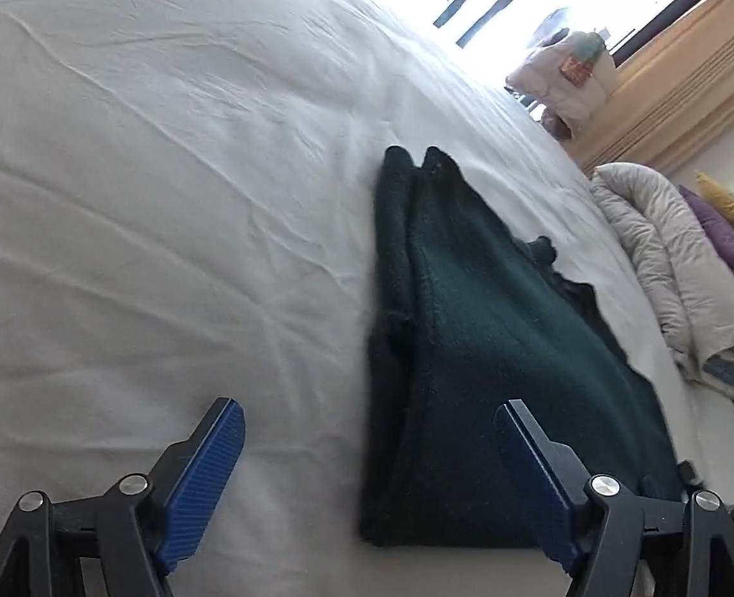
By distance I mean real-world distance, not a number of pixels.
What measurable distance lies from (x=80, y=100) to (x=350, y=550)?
23.5 centimetres

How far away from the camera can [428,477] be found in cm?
14.5

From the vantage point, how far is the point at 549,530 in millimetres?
68

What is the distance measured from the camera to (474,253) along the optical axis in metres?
0.260

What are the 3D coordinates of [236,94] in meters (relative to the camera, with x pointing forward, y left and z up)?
(0.210, 0.082, 0.127)

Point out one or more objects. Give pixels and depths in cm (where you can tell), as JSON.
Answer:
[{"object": "rolled grey duvet", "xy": [687, 284], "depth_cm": 92.0}, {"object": "white bed sheet", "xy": [125, 207], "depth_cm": 13.4}, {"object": "purple pillow", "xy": [726, 239]}, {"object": "dark green knitted garment", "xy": [496, 348], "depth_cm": 20.1}]

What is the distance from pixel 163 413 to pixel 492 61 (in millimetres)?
2850

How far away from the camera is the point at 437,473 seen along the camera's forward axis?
0.148m

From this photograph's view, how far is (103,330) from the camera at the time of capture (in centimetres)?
10.9

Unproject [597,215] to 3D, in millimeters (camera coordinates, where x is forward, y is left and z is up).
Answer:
(1042, -714, 258)

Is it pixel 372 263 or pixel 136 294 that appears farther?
pixel 372 263

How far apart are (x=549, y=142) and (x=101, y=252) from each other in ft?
4.905

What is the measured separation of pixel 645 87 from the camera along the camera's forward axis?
5.920ft

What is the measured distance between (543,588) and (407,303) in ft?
0.613

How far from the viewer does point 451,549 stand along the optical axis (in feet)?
0.482

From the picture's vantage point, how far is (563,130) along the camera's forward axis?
2076 millimetres

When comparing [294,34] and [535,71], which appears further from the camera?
[535,71]

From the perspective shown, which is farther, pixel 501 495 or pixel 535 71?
pixel 535 71
